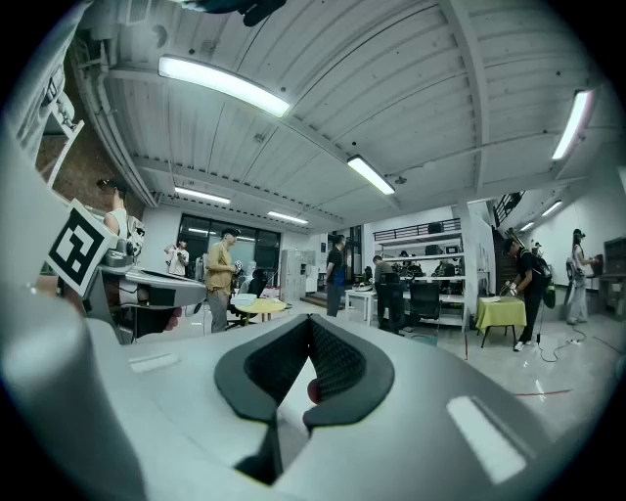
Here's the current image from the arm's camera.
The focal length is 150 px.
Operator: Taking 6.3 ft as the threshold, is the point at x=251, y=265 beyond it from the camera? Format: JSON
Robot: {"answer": true}
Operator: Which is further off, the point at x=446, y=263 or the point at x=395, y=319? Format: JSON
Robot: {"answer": "point at x=446, y=263"}
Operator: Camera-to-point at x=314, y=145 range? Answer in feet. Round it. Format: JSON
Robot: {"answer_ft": 5}
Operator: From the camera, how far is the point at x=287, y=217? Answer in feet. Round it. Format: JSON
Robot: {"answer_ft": 13}
